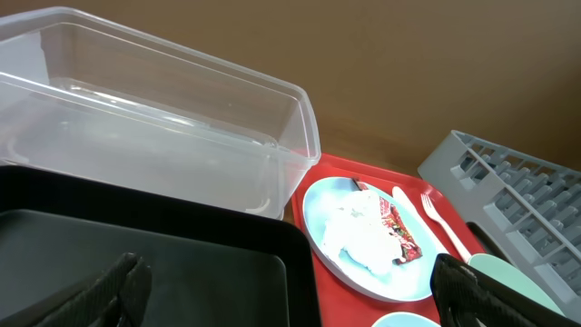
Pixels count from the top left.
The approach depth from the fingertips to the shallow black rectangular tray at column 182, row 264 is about 12.2 centimeters.
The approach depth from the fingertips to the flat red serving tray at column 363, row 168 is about 37.3 centimeters.
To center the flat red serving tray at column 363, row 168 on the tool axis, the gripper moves 12.0 centimeters right and 15.2 centimeters down.
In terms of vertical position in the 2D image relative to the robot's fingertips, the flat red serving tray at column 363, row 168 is further up.
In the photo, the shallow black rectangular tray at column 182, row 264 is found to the left of the gripper.
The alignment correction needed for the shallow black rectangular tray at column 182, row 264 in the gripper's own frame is 9.5 centimeters left and 12.1 centimeters down.
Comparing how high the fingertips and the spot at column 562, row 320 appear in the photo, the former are higher.
